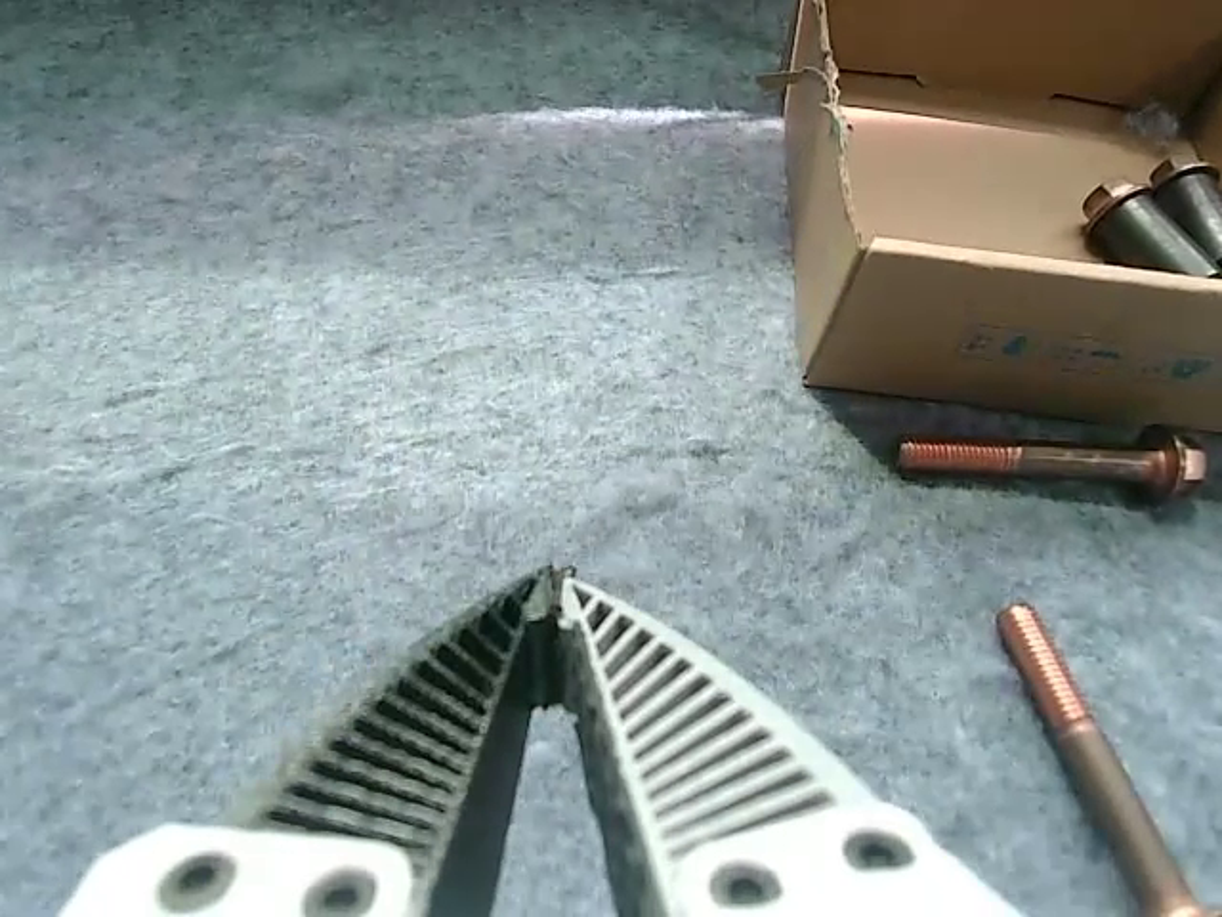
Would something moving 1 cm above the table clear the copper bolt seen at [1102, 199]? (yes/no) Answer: No
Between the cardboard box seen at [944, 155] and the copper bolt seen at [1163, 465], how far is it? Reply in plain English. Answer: Around 13.2 cm, point to point.
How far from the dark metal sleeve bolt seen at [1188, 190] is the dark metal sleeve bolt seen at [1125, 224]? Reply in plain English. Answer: I'd say 2.9 cm.
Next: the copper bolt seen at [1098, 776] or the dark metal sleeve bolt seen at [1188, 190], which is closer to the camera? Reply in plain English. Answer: The copper bolt.
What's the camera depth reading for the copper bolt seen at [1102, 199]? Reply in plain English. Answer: The copper bolt seen at [1102, 199] sits about 26.6 cm away.
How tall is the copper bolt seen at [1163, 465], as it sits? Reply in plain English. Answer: It's 1.6 cm tall.
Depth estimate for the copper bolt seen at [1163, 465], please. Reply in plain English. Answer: Estimated at 21.6 cm.
